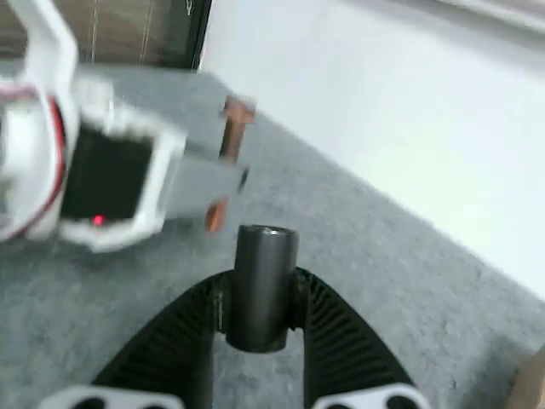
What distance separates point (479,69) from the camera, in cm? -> 41.5 centimetres, roughly.
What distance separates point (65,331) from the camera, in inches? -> That's 8.6 inches.
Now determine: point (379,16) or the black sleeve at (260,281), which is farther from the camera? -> Point (379,16) is more distant.
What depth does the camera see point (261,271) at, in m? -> Approximately 0.116 metres.
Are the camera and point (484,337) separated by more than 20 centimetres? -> yep
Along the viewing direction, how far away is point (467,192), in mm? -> Its depth is about 448 millimetres.
